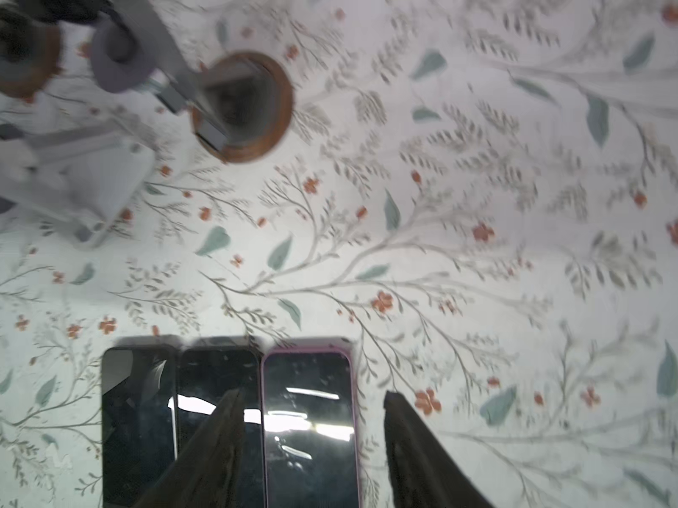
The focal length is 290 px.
point (339, 21) distance from lens ... 24.3 centimetres.
the pink-cased phone at (309, 439) z distance from camera ... 21.8 centimetres.
camera-to-point (209, 125) distance ... 20.1 centimetres.
estimated depth of point (619, 200) ... 22.3 centimetres.
sensor-to-point (276, 412) distance ... 22.0 centimetres.
Distance (the pink-cased phone at (309, 439), point (619, 200)) ... 28.1 centimetres.
